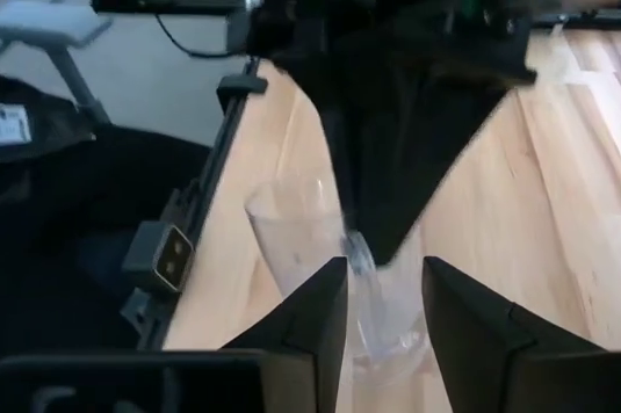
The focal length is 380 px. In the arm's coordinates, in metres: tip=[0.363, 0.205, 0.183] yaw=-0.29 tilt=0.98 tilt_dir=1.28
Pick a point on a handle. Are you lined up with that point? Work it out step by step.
Handle: pixel (363, 268)
Where the gripper would land if lowered vertically: (372, 391)
Offset right in the picture: about -0.007 m
Offset up in the picture: about 0.008 m
Picture right, in the arm's axes = (cos(yaw), sin(yaw)) = (cos(-0.29), sin(-0.29)) = (0.958, -0.286)
Picture up, in the arm's axes = (-sin(yaw), cos(yaw)) = (0.286, 0.958)
Move = offset right * picture right + offset up * picture up = -0.007 * (0.958, -0.286) + 0.008 * (0.286, 0.958) = (-0.004, 0.010) m
Goal = tip + move = (0.363, 0.205) + (-0.004, 0.010) = (0.359, 0.215) m
Distance to move = sqrt((-0.004)^2 + 0.010^2) = 0.011 m
Lined up (within 0.02 m)? 0.011 < 0.02, so yes
